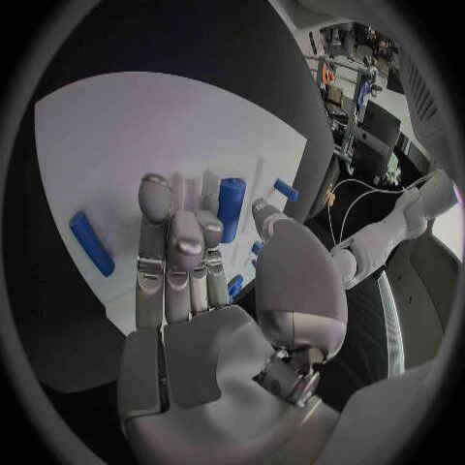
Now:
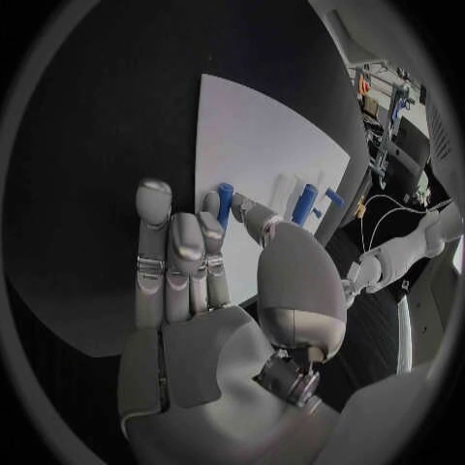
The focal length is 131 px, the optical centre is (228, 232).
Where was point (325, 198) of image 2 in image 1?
[274, 192]
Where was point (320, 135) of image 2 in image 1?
[245, 106]
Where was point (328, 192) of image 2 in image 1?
[278, 185]
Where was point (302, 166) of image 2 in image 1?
[220, 154]
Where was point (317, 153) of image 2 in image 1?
[245, 133]
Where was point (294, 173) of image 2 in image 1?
[207, 167]
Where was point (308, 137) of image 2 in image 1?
[220, 110]
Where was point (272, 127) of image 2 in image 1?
[138, 111]
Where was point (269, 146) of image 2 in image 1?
[141, 140]
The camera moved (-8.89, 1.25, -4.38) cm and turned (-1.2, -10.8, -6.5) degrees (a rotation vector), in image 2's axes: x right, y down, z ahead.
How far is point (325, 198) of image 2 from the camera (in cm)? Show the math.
In image 1: (274, 192)
Lens distortion: too large to triangulate
Depth ≈ 26.5 cm
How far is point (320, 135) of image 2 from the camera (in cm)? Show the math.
In image 1: (245, 106)
Lens distortion: too large to triangulate
Depth ≈ 15.1 cm
